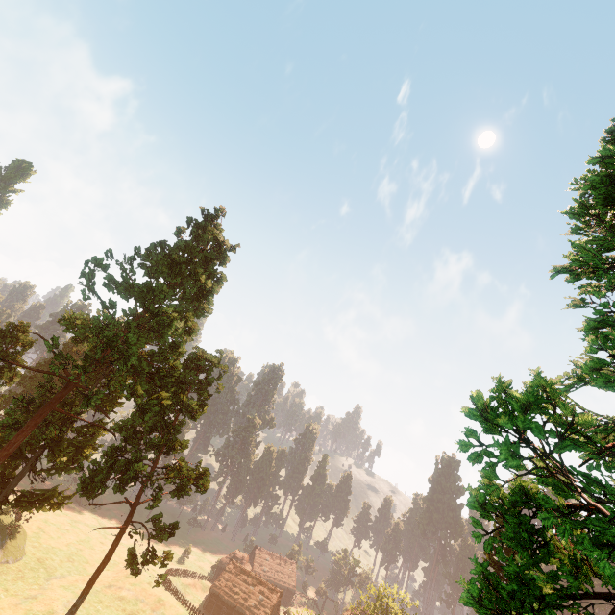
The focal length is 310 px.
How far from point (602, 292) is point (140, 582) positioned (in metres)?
72.8

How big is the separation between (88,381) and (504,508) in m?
42.9

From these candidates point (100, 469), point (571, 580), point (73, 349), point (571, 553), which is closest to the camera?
point (571, 580)

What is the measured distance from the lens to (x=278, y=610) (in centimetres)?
6175

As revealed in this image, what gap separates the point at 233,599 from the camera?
5862 centimetres

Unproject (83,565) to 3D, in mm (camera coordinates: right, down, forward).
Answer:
(-37328, 42923, 51156)

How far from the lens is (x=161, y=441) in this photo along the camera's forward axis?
2752cm

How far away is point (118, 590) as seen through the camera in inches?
1871

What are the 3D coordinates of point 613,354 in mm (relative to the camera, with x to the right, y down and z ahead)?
(4996, 761, 5020)

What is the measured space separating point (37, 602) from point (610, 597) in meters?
60.1

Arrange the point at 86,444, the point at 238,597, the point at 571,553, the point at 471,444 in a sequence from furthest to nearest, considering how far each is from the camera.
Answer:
the point at 238,597
the point at 86,444
the point at 571,553
the point at 471,444

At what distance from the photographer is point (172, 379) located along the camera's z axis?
29109 millimetres

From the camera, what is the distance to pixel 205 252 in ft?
108

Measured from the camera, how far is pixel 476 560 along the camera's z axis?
395cm

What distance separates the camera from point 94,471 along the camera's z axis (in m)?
26.2

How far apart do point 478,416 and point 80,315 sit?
123 ft

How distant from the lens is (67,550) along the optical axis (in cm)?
5309

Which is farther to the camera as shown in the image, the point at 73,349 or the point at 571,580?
the point at 73,349

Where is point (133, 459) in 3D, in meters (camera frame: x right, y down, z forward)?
(-14.65, 12.79, 25.83)

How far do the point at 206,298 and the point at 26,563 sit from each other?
49.4 m

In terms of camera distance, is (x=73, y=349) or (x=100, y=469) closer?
(x=100, y=469)

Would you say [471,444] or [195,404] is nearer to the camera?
[471,444]

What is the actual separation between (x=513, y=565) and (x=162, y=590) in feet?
236
